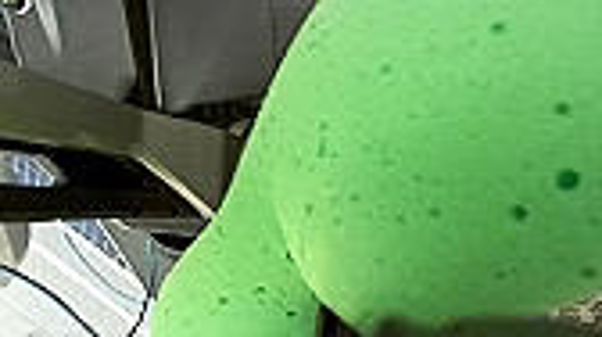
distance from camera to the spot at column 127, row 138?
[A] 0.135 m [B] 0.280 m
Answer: [B] 0.280 m
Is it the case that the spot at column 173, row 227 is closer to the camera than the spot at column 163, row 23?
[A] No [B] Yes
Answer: [B] Yes
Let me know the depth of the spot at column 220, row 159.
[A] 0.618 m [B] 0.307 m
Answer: [B] 0.307 m
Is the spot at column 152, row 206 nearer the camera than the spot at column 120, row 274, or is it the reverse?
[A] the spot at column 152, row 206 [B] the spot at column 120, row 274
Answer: [A] the spot at column 152, row 206
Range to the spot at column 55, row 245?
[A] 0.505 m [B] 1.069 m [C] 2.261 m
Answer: [B] 1.069 m
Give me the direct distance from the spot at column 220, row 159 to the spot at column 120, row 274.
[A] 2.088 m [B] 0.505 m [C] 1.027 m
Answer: [C] 1.027 m
